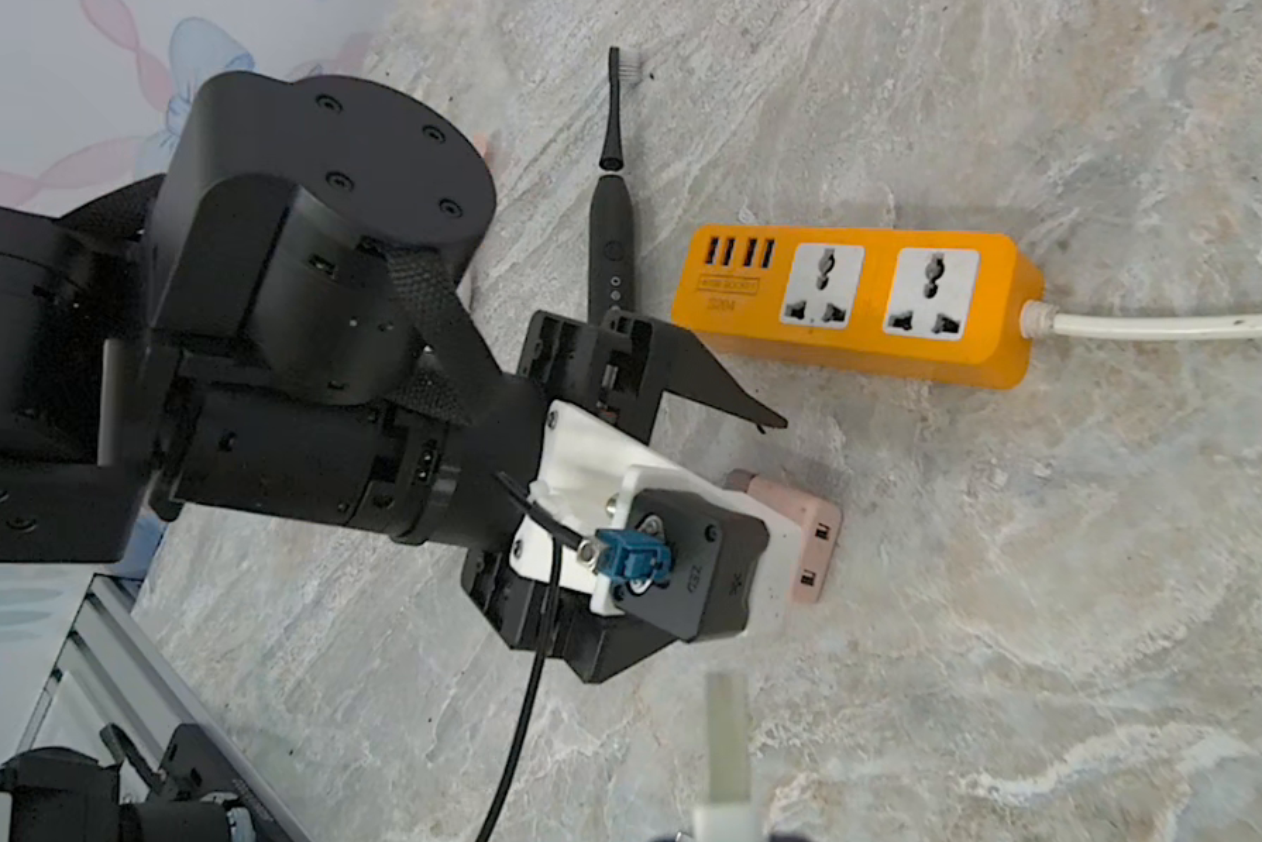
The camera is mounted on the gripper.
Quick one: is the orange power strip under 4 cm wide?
no

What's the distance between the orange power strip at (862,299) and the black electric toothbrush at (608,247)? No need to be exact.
16 cm

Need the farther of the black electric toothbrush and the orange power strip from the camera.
the black electric toothbrush

